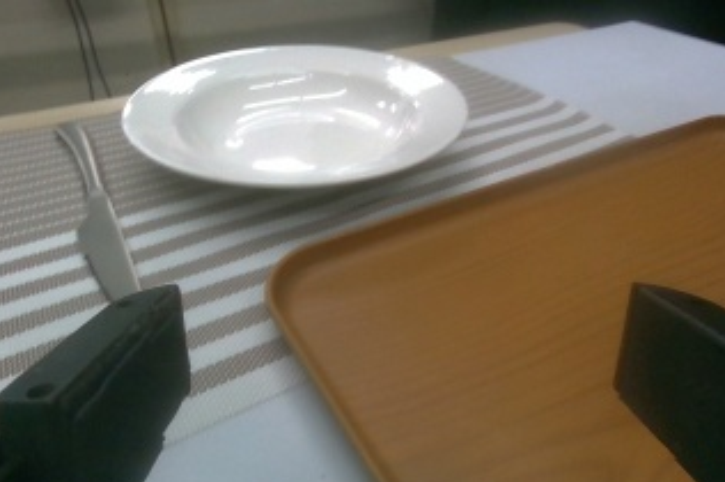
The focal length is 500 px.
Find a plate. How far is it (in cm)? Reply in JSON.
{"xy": [281, 115], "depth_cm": 35.7}
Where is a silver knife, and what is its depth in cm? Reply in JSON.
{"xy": [97, 232], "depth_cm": 25.6}
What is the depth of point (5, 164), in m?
0.313
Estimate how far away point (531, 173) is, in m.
0.288
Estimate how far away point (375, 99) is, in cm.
35.6
